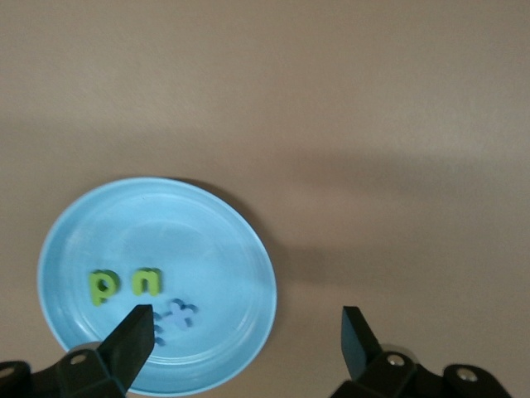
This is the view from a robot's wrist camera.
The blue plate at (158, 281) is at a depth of 28.2 cm.
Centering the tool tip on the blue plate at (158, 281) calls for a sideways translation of 8.6 cm to the left.
